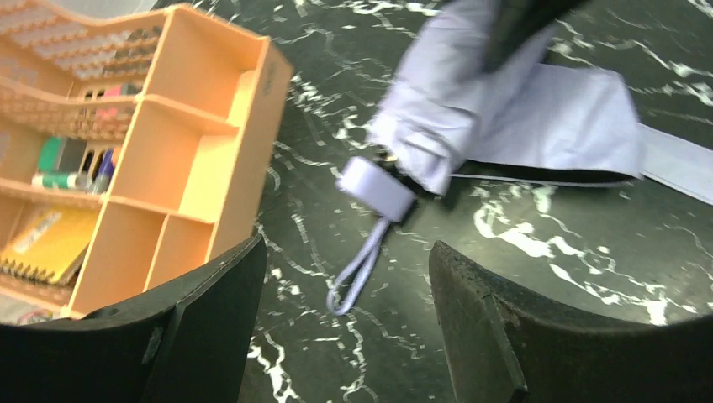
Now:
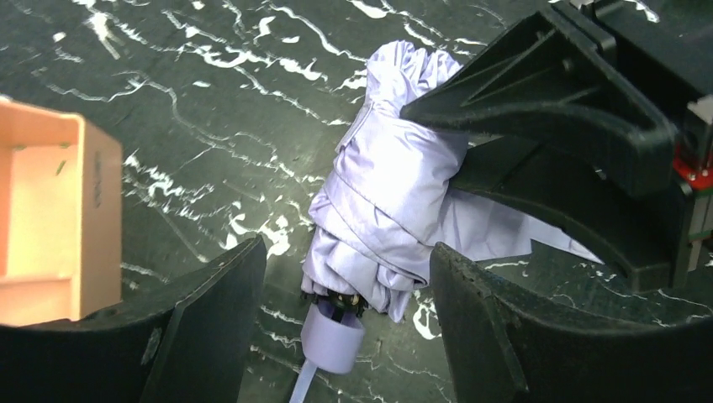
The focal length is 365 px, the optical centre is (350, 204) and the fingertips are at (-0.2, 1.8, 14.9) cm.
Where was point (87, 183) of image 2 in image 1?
[261, 79]
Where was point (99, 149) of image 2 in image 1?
[275, 62]
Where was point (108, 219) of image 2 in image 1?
[273, 108]
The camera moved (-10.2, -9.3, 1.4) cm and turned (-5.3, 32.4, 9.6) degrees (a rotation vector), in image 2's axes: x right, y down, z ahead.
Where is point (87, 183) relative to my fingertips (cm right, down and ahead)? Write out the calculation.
Same point in image 1: (261, 79)
Lens distortion: small
With the camera's turn undone = (261, 79) rotated by (5.3, -32.4, -9.6) degrees = (-81, 22)
Parallax in x = -81 - 87 = -168 px
Pixels from centre = -81 - 350 = -431 px
Depth = (focal length · move right - pixels from centre · move ahead) / parallax = (365 · (-10.2) - (-431) · 1.4) / (-168) = (-3723 - (-603.4)) / (-168) = -3119.6 / (-168) = 18.6 cm
Right of the camera ≈ -13.6 cm
Down from the camera ≈ -1.1 cm
From the fingertips = (right, down, depth) - fingertips = (-13.6, -1.1, 18.6) - (-0.2, 1.8, 14.9) = (-13.4, -2.9, 3.7) cm
Between the fingers? no
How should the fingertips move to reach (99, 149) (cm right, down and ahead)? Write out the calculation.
Same point in image 1: (275, 62)
Lens distortion: small
With the camera's turn undone = (275, 62) rotated by (5.3, -32.4, -9.6) degrees = (-59, -3)
Parallax in x = -59 - 99 = -158 px
Pixels from centre = -59 - 350 = -409 px
Depth = (focal length · move right - pixels from centre · move ahead) / parallax = (365 · (-10.2) - (-409) · 1.4) / (-158) = (-3723 - (-572.6)) / (-158) = -3150.4 / (-158) = 19.9 cm
Right of the camera ≈ -13.9 cm
Down from the camera ≈ -3.1 cm
From the fingertips = (right, down, depth) - fingertips = (-13.9, -3.1, 19.9) - (-0.2, 1.8, 14.9) = (-13.7, -4.9, 5.0) cm
Between the fingers? no
